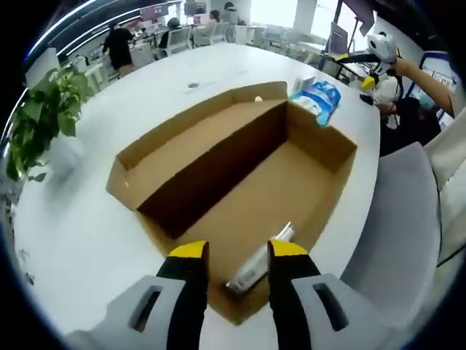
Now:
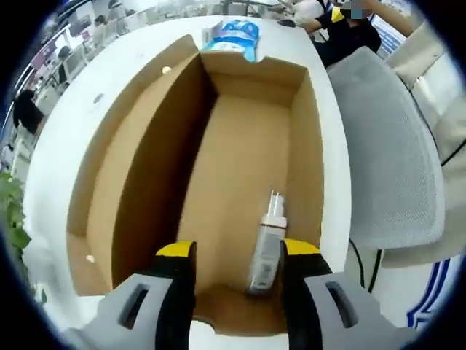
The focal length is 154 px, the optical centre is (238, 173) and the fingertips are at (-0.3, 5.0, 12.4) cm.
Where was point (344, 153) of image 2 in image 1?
[357, 222]
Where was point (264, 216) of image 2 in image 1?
[274, 237]
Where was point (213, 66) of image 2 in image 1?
[292, 116]
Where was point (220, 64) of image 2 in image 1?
[298, 117]
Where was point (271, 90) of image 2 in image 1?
[325, 153]
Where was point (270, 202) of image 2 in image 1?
[283, 230]
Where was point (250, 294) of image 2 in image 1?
[227, 288]
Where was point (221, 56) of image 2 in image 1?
[301, 111]
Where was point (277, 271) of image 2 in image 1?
[261, 277]
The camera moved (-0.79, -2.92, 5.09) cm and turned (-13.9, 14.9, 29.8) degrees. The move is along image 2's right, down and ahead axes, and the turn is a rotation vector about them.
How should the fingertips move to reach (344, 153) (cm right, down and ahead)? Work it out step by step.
Same point in image 1: (357, 222)
Lens distortion: too large to triangulate
Depth by eye ≈ 22.1 cm
Right of the camera ≈ 18.3 cm
Down from the camera ≈ -3.5 cm
Offset = (right, down, depth) − fingertips = (18.3, -3.5, 22.1) − (-0.3, 5.0, 12.4) = (18.6, -8.5, 9.7) cm
Would closing now pinch that exact spot? no
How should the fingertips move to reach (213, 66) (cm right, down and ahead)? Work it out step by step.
Same point in image 1: (292, 116)
Lens distortion: too large to triangulate
Depth by eye ≈ 18.1 cm
Right of the camera ≈ -3.6 cm
Down from the camera ≈ -15.3 cm
Offset = (right, down, depth) − fingertips = (-3.6, -15.3, 18.1) − (-0.3, 5.0, 12.4) = (-3.3, -20.3, 5.7) cm
Would closing now pinch that exact spot? no
